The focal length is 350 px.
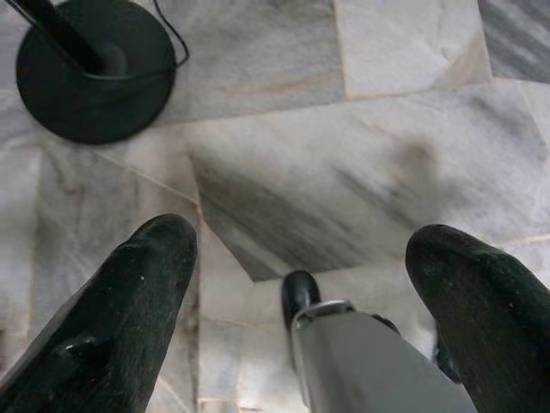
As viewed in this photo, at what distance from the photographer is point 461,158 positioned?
671 millimetres

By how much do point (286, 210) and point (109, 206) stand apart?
0.332m

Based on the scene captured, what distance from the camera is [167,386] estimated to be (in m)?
0.611

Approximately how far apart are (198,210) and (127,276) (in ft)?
1.962

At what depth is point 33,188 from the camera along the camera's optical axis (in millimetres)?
663

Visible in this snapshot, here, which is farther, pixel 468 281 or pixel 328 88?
pixel 328 88

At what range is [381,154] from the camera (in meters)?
0.668

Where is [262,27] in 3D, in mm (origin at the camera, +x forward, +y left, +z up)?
(698, 35, 354)

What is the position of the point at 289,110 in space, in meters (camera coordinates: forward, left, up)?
(0.675, -0.018, 0.183)

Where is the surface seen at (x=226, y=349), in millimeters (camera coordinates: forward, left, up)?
(620, 95, -255)

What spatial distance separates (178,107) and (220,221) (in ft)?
0.777

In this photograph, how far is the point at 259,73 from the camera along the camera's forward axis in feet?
2.246

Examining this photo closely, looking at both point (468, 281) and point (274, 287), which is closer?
point (468, 281)

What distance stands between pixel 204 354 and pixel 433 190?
1.695ft

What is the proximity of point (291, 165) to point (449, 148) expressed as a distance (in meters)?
0.304

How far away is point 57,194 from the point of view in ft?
2.166

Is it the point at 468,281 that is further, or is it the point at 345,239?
the point at 345,239

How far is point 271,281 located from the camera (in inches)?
25.00

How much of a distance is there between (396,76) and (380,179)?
211 mm

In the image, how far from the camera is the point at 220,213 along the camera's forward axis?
649 millimetres

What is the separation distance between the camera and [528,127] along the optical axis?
0.684 m
